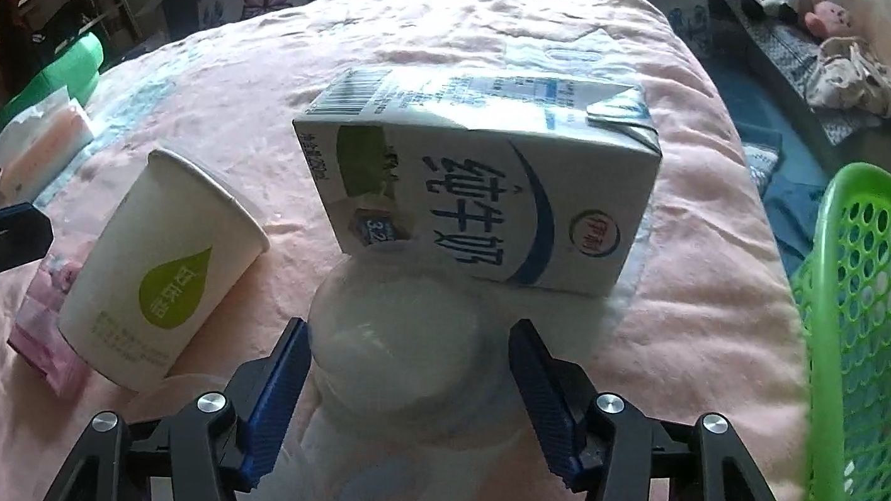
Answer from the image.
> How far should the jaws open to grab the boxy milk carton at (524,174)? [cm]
6.6
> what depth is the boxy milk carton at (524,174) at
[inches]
3.9
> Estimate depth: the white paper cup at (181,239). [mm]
118
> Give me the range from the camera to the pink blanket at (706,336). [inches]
4.1
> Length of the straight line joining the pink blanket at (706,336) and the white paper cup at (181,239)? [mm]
188
